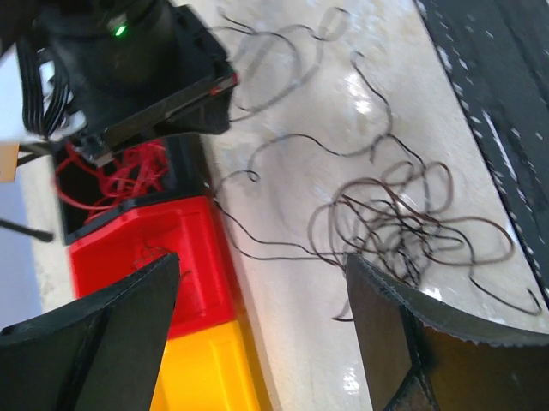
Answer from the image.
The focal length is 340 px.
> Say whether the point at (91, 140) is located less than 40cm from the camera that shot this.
yes
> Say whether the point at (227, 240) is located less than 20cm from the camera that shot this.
no
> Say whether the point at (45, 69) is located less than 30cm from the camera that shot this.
yes
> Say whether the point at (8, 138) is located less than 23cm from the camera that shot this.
yes
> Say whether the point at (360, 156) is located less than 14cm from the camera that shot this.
no
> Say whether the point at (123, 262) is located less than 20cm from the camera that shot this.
no
